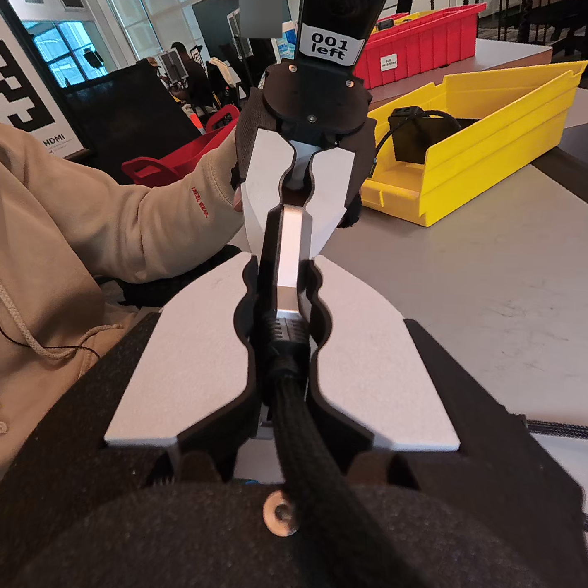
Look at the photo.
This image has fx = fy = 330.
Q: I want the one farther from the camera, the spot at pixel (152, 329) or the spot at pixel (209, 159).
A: The spot at pixel (209, 159).
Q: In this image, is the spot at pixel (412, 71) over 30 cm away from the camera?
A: Yep.
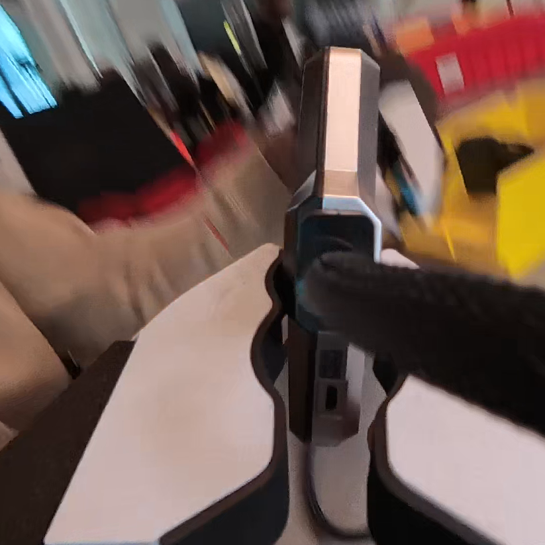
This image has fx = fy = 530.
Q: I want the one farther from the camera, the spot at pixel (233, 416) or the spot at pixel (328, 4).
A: The spot at pixel (328, 4).
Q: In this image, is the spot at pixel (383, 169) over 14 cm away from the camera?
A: Yep.
